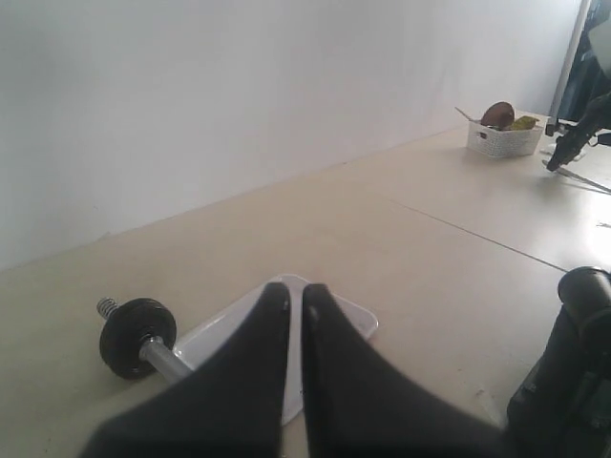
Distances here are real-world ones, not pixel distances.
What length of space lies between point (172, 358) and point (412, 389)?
540mm

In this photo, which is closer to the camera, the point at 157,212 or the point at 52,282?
the point at 52,282

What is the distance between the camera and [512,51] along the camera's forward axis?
1.830 metres

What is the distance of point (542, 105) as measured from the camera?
2309 mm

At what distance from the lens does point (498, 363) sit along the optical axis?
641mm

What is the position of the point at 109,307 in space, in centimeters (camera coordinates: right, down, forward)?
(-25.5, 13.1, 62.1)

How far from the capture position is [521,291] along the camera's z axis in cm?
80.2

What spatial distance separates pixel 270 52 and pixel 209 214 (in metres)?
0.371

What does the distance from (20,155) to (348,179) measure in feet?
2.432

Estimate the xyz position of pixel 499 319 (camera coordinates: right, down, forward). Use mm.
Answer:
(301, 171, 728)

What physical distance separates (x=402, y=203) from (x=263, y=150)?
35.1 centimetres

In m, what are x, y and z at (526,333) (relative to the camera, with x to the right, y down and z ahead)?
(0.330, 0.186, 0.703)

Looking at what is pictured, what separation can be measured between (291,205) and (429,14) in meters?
0.737

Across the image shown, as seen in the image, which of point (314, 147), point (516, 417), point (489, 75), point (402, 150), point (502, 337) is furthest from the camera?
point (489, 75)

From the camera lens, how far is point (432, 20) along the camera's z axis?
138.7 cm

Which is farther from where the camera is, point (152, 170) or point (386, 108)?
point (386, 108)

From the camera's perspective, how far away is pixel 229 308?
716mm

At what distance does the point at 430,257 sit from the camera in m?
0.889

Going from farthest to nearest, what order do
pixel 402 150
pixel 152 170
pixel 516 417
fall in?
pixel 402 150 > pixel 152 170 > pixel 516 417

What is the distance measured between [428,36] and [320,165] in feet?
1.712

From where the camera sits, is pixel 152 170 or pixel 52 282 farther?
pixel 152 170

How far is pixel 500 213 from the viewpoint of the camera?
1082 mm

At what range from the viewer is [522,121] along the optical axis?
61.69 inches
